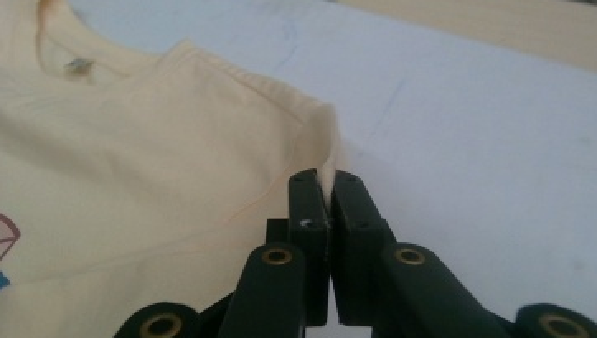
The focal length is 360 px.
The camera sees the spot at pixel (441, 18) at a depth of 23.8 cm.
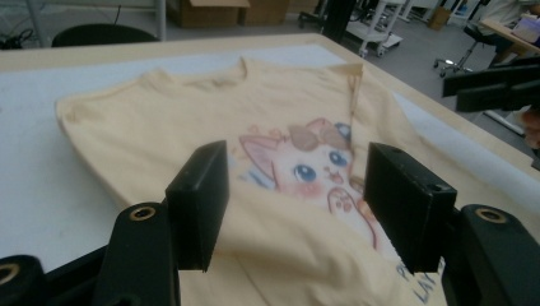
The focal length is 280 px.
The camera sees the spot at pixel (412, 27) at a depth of 400.3 cm.
